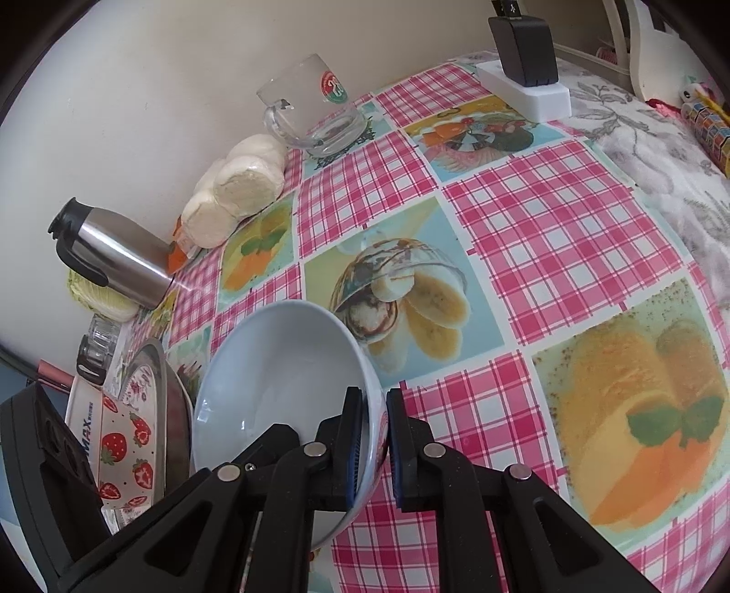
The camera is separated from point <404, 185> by 7.8 in.
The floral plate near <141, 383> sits 8.9 in from the camera.
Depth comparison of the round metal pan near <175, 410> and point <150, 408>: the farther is point <150, 408>.
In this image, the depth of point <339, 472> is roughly 2.7 in.
